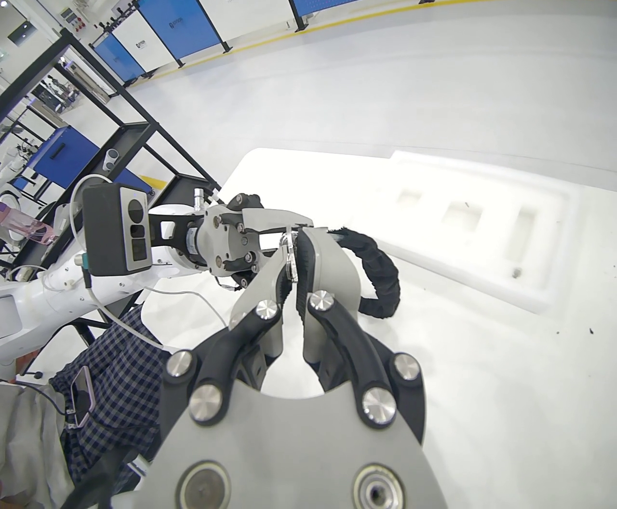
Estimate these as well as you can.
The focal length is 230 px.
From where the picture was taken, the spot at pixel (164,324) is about 54 centimetres away.
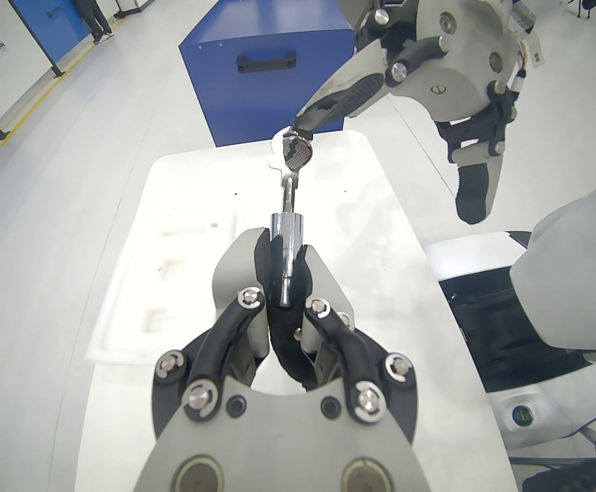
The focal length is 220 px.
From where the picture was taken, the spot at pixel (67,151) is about 179 centimetres away.
